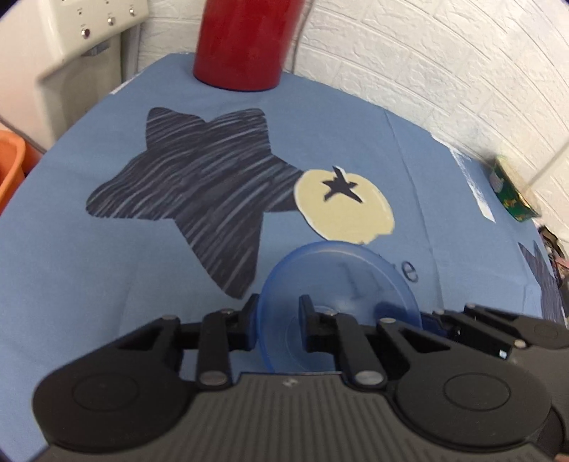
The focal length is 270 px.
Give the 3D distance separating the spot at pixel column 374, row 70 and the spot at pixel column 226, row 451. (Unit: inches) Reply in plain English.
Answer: A string stretched from the spot at pixel column 374, row 70 to the spot at pixel column 226, row 451 would measure 19.7 in.
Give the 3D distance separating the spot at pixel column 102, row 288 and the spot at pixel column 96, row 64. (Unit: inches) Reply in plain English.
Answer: A string stretched from the spot at pixel column 102, row 288 to the spot at pixel column 96, row 64 would measure 16.4 in.
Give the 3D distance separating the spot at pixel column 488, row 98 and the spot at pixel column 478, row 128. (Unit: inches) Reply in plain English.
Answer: A string stretched from the spot at pixel column 488, row 98 to the spot at pixel column 478, row 128 would measure 3.0 in.
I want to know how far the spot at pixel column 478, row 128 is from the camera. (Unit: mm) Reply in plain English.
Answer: The spot at pixel column 478, row 128 is at a depth of 416 mm.
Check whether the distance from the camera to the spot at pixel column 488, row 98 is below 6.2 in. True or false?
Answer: False.
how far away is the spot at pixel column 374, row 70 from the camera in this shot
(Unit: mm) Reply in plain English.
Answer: From where the picture was taken, the spot at pixel column 374, row 70 is about 381 mm away.
